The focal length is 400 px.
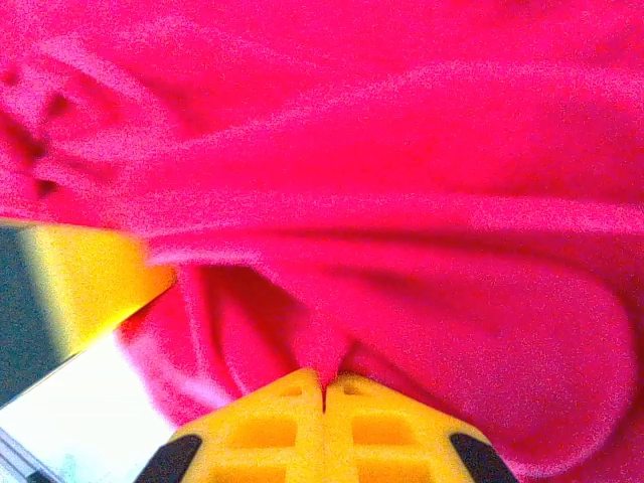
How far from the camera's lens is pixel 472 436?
6.2 cm

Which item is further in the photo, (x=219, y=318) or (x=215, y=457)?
(x=219, y=318)

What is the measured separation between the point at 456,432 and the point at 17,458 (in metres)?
0.63

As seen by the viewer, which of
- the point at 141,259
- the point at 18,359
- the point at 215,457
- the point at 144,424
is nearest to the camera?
the point at 215,457

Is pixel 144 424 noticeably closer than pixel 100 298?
No

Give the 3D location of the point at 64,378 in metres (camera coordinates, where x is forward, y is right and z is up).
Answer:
(0.374, -0.241, -0.130)

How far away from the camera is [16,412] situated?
46.1 cm

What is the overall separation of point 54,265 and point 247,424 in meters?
0.07

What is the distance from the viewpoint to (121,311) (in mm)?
112

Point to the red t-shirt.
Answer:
(403, 221)

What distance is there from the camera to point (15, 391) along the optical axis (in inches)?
3.93

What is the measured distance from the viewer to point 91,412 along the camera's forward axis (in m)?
0.36

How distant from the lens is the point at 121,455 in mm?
342

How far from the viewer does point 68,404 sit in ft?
1.25

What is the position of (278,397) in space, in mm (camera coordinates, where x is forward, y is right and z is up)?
(76, -7, -30)

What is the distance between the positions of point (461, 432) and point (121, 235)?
103 mm

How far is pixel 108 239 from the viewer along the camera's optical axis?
0.11 meters
